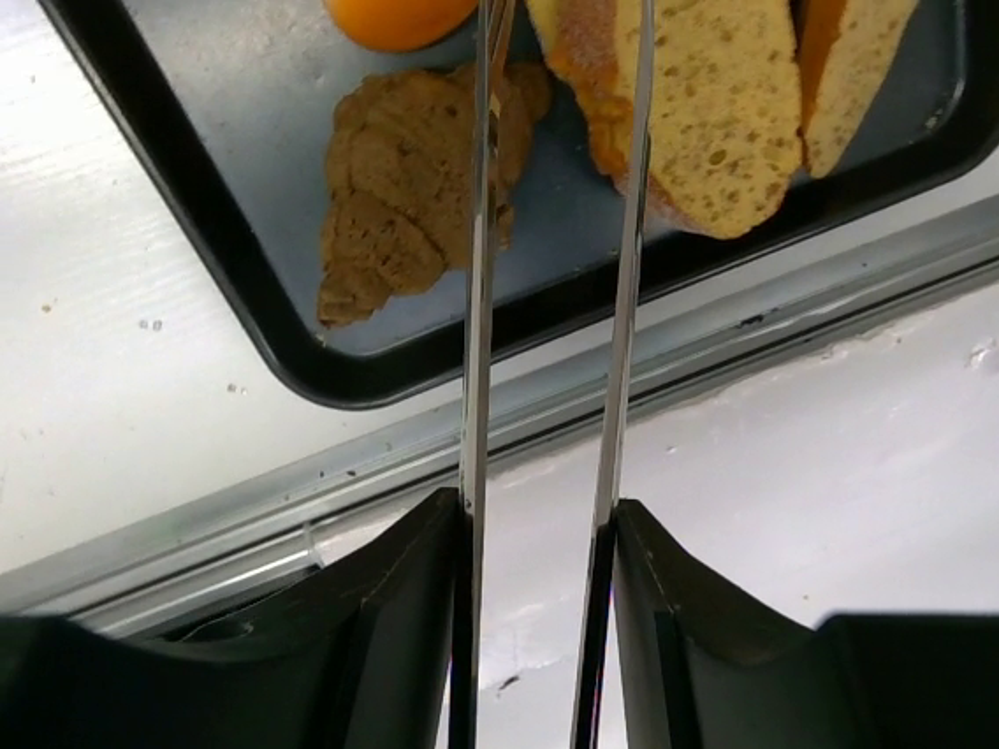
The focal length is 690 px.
(1) If this photo were printed mirror-reversed across a two-page spread, which page would the tray at (220, 88) be on, left or right?
Solution: right
(2) Reading the photo left to right like a line of English text, do you come to the tray at (220, 88) after or before the photo's centre?
Solution: before
